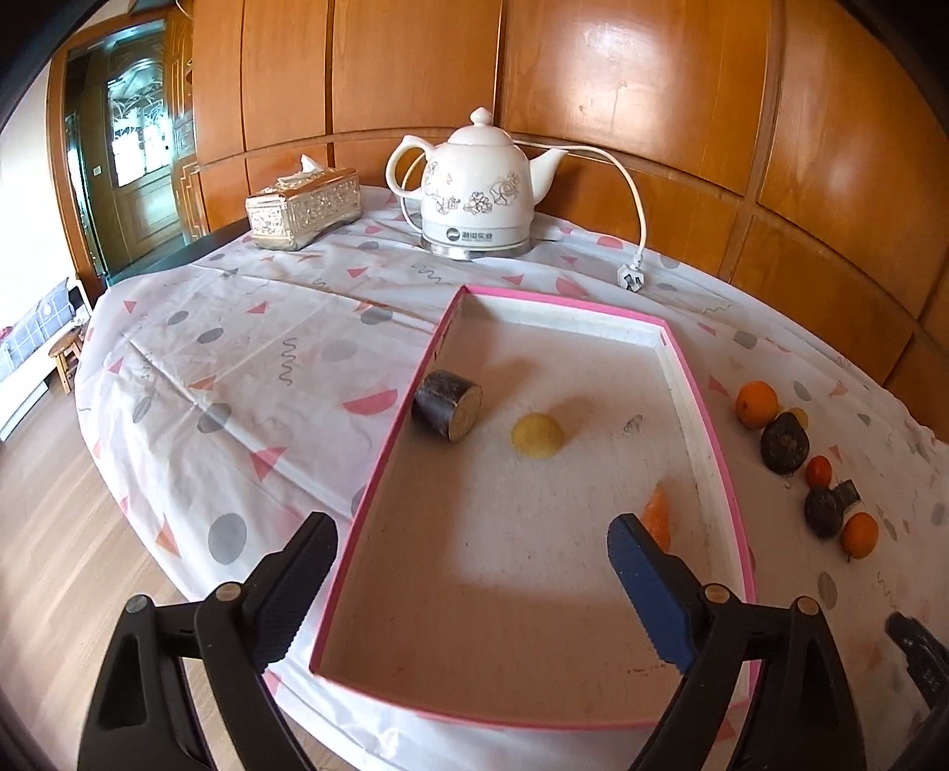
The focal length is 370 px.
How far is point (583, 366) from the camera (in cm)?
27.6
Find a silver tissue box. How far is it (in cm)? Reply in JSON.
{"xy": [304, 204], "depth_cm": 43.9}
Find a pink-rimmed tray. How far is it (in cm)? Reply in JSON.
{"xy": [479, 601], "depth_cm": 15.2}
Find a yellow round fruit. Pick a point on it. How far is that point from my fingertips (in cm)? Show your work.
Where the fingertips would meet: at (470, 509), depth ~ 13.1 cm
Yellow round fruit: at (538, 435), depth ~ 20.6 cm
Forward = object depth - fingertip depth = 20.6 - 13.1 = 7.5 cm
Right of the fingertips ~ 3.9 cm
Down from the fingertips ~ -2.3 cm
Total distance = sqrt(forward**2 + right**2 + down**2) = sqrt(7.5**2 + 3.9**2 + (-2.3)**2) = 8.8 cm
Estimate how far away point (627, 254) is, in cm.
44.3
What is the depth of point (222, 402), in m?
0.234
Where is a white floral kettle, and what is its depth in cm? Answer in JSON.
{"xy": [479, 191], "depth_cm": 36.6}
